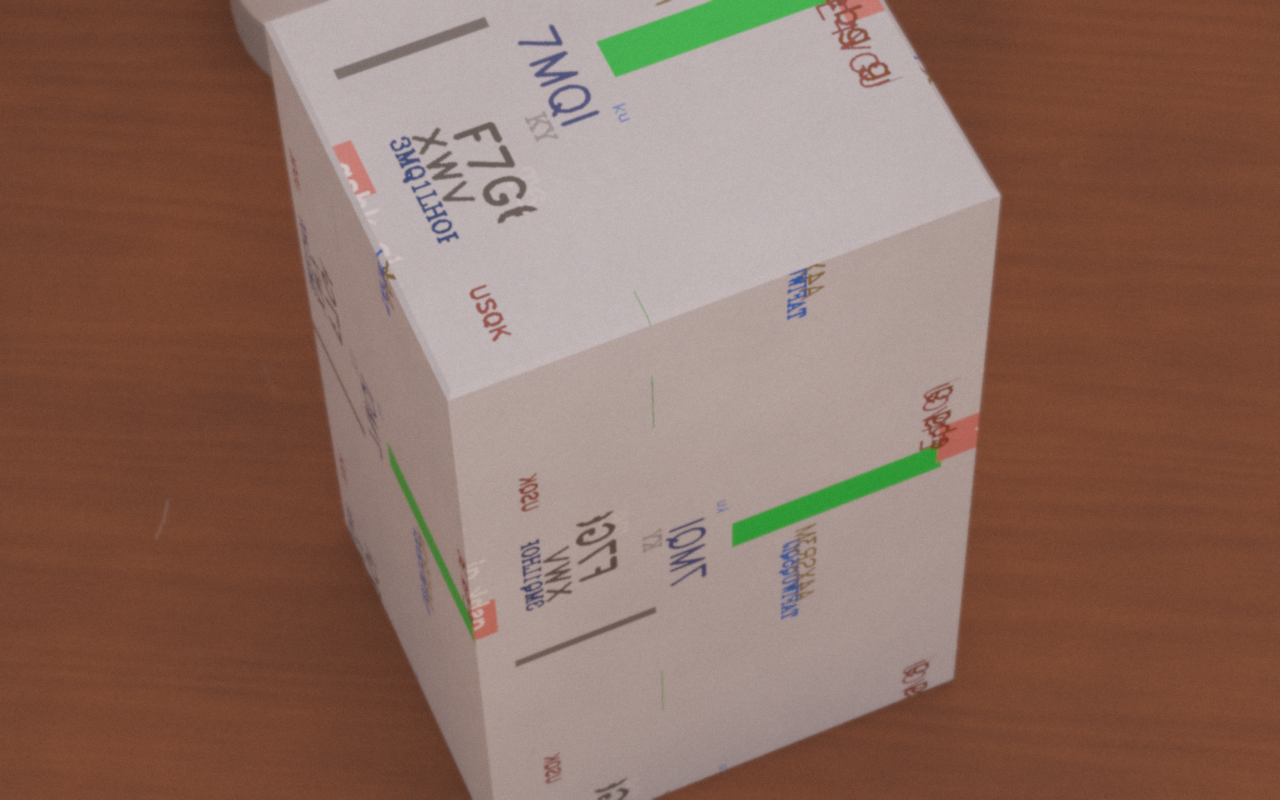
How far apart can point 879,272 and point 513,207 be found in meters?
0.048

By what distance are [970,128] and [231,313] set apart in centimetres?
13.1

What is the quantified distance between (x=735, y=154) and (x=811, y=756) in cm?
13.4

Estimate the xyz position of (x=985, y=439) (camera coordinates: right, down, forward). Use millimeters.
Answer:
(57, 6, 638)

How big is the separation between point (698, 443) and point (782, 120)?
4.6 centimetres

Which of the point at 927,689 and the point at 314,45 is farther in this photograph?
the point at 927,689

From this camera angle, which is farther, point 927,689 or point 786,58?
point 927,689

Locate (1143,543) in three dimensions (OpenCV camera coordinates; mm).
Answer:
(81, 23, 627)

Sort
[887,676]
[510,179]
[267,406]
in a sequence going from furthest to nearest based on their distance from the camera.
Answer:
[267,406] → [887,676] → [510,179]

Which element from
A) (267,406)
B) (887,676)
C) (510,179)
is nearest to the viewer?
(510,179)

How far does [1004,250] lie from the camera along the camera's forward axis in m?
0.659

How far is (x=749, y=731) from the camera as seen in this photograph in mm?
599

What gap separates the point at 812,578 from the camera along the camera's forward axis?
22.32 inches

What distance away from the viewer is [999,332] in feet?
2.132

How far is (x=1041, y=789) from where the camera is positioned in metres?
0.604

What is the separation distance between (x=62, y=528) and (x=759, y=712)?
0.399ft

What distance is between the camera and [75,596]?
626 mm

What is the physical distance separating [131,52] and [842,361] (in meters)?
0.209

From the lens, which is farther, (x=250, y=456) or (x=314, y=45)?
(x=250, y=456)

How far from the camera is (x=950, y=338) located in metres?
0.528

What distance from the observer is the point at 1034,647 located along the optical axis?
2.025 ft

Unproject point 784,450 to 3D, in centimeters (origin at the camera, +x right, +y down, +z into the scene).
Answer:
(2.0, 0.7, 53.4)

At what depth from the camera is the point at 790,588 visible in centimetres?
56.7
